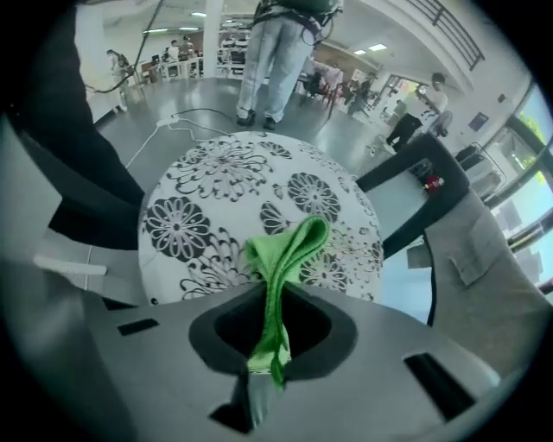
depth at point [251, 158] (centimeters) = 20.4
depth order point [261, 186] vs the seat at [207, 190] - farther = point [261, 186]
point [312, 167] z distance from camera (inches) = 9.0
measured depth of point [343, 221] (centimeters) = 20.3
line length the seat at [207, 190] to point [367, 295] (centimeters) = 27.9
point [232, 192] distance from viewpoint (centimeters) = 17.6
